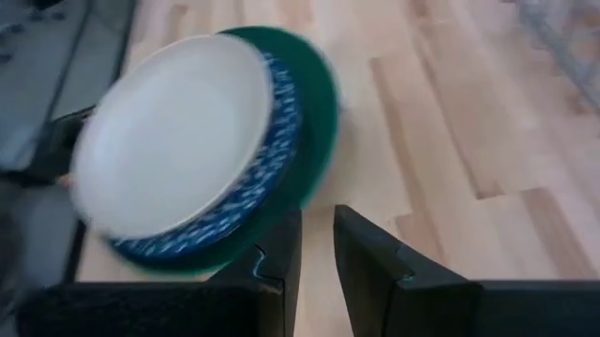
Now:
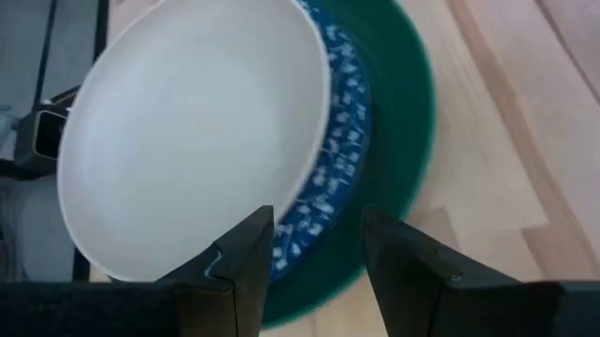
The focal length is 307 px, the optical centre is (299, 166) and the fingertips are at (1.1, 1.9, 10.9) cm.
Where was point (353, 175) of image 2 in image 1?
[281, 169]
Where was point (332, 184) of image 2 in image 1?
[266, 176]
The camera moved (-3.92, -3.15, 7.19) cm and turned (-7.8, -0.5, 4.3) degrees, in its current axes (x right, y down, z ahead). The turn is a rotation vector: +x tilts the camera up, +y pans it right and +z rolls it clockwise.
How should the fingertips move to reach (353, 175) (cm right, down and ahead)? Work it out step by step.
Match in image 1: (281, 169)
Lens distortion: small
With the camera's turn undone = (281, 169) rotated by (7.8, 0.5, -4.3) degrees = (282, 128)
Disparity in x = 282 - 353 = -71 px
Pixels from centre = 282 - 299 = -17 px
Depth = (focal length · move right - pixels from centre · move ahead) / disparity = (307 · (-3.92) - (-17) · 7.19) / (-71) = (-1203.44 - (-122.23)) / (-71) = -1081.21 / (-71) = 15.2 cm
Right of the camera = (x - centre x) · depth / focal length = (353 - 299) · 15.2 / 307 = 2.7 cm
Down from the camera = (y - centre y) · depth / focal length = (175 - 166) · 15.2 / 307 = 0.4 cm
From the fingertips = (right, down, depth) - fingertips = (2.7, 0.4, 15.2) - (1.1, 1.9, 10.9) = (1.6, -1.5, 4.3) cm
Between the fingers? no
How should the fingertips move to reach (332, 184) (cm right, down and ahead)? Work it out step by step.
Match in image 1: (266, 176)
Lens distortion: small
With the camera's turn undone = (266, 176) rotated by (7.8, 0.5, -4.3) degrees = (268, 137)
Disparity in x = 268 - 332 = -64 px
Pixels from centre = 268 - 299 = -31 px
Depth = (focal length · move right - pixels from centre · move ahead) / disparity = (307 · (-3.92) - (-31) · 7.19) / (-64) = (-1203.44 - (-222.89)) / (-64) = -980.55 / (-64) = 15.3 cm
Right of the camera = (x - centre x) · depth / focal length = (332 - 299) · 15.3 / 307 = 1.6 cm
Down from the camera = (y - centre y) · depth / focal length = (184 - 166) · 15.3 / 307 = 0.9 cm
From the fingertips = (right, down, depth) - fingertips = (1.6, 0.9, 15.3) - (1.1, 1.9, 10.9) = (0.5, -1.0, 4.4) cm
Between the fingers? no
